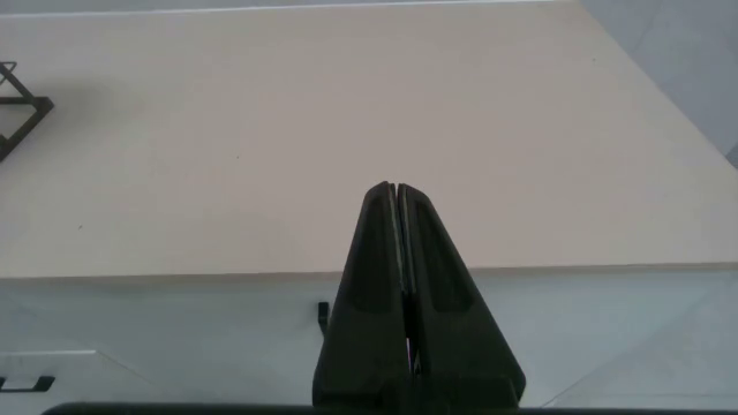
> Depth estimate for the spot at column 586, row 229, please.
37.7 cm
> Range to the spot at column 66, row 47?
64.8 cm
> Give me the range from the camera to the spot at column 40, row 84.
57.4 cm
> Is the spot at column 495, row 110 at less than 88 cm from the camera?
yes
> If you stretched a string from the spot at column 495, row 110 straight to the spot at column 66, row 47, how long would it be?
71.9 cm
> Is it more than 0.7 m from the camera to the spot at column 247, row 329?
no
